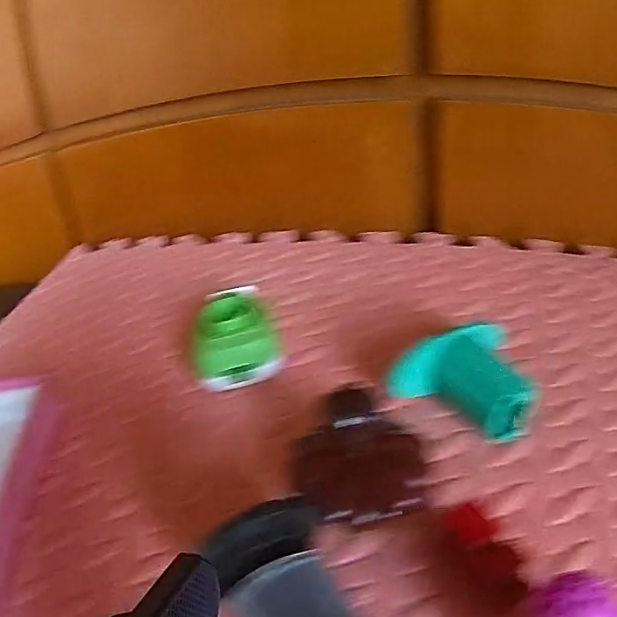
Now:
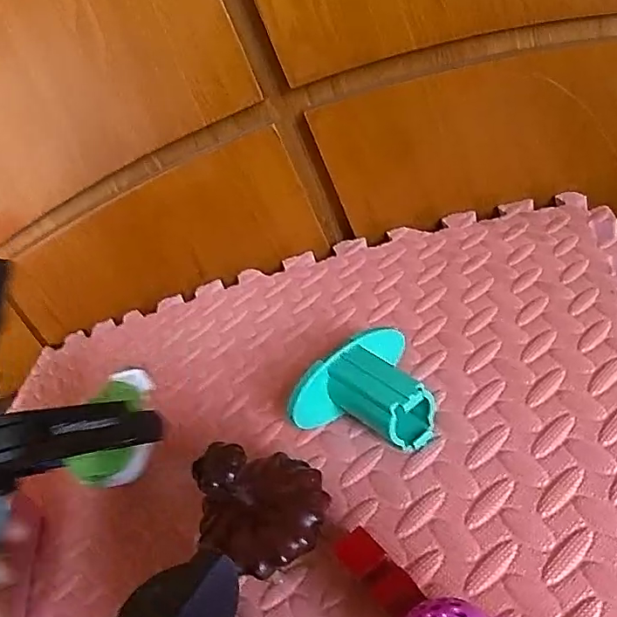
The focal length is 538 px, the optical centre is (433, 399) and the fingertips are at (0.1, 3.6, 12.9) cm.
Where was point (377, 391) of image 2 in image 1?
[479, 380]
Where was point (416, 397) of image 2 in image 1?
[523, 395]
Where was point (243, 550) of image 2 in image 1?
[351, 496]
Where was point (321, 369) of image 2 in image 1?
[428, 345]
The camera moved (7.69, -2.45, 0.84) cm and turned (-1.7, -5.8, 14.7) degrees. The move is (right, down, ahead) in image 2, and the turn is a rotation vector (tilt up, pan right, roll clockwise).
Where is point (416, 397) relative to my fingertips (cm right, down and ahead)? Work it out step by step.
In image 1: (523, 395)
Lens distortion: small
With the camera's turn undone = (523, 395) rotated by (1.7, 5.8, -14.7) degrees = (574, 349)
Parallax in x = 574 - 416 = 158 px
Pixels from centre = 574 - 433 = 141 px
Depth = (focal length · move right - pixels from centre · move ahead) / parallax = (538 · 7.69 - 141 · 0.84) / 158 = (4137.22 - 118.44) / 158 = 4018.78 / 158 = 25.4 cm
Right of the camera = (x - centre x) · depth / focal length = (416 - 433) · 25.4 / 538 = -0.8 cm
Down from the camera = (y - centre y) · depth / focal length = (397 - 399) · 25.4 / 538 = -0.1 cm
Offset = (right, down, depth) - fingertips = (-0.8, -0.1, 25.4) - (0.1, 3.6, 12.9) = (-0.9, -3.7, 12.5) cm
Between the fingers? no
